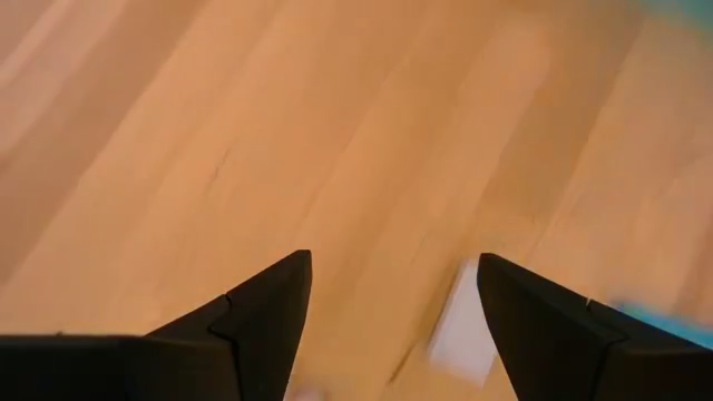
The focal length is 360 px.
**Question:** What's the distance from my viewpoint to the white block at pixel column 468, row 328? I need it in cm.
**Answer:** 21.1 cm from the camera.

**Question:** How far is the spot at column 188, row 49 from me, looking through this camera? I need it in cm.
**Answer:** Roughly 25.1 cm.

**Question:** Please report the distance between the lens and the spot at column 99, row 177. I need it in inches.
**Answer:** The depth is 9.2 in.

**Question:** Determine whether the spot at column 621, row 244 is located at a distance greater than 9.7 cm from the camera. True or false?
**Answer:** True

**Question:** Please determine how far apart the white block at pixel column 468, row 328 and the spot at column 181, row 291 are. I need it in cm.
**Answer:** My estimate is 17.7 cm.

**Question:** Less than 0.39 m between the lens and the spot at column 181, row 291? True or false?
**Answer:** True

